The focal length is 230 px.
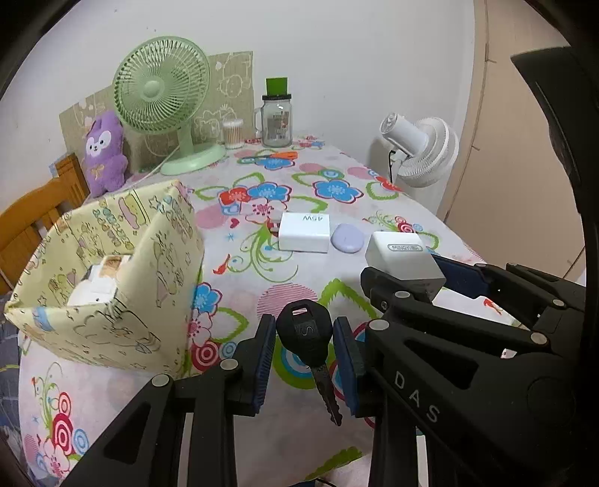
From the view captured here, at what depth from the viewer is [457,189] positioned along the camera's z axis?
40.06 inches

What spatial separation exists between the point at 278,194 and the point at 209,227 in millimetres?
122

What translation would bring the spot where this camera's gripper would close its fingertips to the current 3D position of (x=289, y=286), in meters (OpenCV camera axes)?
(-0.012, -0.010, 0.095)

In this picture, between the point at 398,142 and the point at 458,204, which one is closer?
the point at 398,142

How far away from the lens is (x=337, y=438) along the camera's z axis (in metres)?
0.128

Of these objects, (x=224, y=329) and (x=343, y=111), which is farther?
(x=343, y=111)

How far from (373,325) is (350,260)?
0.182 metres

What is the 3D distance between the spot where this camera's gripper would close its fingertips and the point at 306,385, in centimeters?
6.6

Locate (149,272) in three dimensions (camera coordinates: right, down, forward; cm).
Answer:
(-9.8, 0.7, 12.4)

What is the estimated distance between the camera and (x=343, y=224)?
0.281 m

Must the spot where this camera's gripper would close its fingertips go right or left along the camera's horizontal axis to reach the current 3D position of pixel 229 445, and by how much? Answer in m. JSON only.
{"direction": "left", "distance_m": 0.020}

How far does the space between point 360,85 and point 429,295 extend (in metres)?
0.788

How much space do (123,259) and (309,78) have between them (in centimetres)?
68.3

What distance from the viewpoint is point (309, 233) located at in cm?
24.4

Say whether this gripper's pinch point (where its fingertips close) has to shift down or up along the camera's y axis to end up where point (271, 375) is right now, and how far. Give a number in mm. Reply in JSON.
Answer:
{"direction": "down", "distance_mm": 54}

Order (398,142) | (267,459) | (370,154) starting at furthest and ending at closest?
(370,154) → (398,142) → (267,459)

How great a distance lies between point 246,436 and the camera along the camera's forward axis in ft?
0.418

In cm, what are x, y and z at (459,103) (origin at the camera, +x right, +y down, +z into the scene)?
(78.6, -79.2, 73.5)

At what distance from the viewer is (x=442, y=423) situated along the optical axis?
0.122 feet

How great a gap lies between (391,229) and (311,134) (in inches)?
21.58

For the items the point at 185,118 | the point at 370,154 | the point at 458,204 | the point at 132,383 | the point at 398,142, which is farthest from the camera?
the point at 458,204

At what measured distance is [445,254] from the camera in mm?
262

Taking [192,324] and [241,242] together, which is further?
[241,242]

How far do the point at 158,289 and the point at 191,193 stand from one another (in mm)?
281

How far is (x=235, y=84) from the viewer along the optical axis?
18.73 inches

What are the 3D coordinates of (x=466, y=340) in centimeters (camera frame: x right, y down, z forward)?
(5.5, 2.6, 6.0)

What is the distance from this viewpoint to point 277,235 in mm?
280
